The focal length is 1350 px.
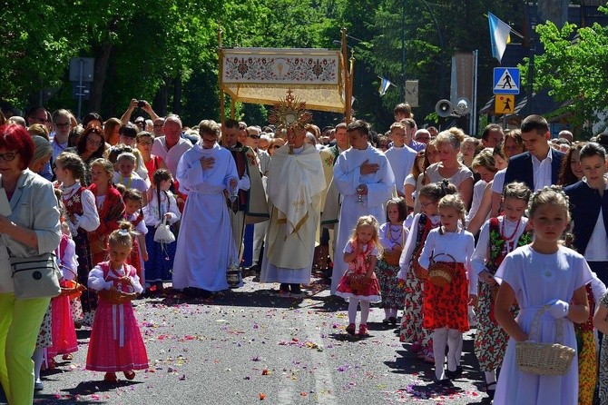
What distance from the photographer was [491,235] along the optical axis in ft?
31.8

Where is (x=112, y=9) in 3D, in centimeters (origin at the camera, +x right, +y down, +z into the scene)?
(-541, -546, 3828)

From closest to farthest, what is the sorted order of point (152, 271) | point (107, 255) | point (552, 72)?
1. point (107, 255)
2. point (152, 271)
3. point (552, 72)

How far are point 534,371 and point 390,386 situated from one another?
11.4ft

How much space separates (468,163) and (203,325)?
12.5ft

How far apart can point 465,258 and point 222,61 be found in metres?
8.85

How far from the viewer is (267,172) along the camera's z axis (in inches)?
772

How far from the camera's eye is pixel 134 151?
643 inches

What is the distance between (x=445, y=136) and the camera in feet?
41.9

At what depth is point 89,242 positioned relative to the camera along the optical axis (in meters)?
12.4

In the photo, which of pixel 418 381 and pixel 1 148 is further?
pixel 418 381

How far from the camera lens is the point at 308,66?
18.6 m

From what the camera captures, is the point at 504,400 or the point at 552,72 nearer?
the point at 504,400

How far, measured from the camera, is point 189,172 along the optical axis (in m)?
16.9

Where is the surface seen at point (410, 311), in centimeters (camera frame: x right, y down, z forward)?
(94, 96, 1188)

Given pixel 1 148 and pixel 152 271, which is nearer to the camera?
pixel 1 148

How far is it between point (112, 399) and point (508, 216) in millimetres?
3058

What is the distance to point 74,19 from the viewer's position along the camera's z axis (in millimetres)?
36406

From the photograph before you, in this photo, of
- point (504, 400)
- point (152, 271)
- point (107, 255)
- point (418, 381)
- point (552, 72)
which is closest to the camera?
point (504, 400)

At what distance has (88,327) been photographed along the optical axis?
42.7 ft

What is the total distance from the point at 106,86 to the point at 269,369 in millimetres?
36364

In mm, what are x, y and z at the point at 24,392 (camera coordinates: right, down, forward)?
(-1588, 1082, 7699)

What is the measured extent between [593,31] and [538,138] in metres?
25.7
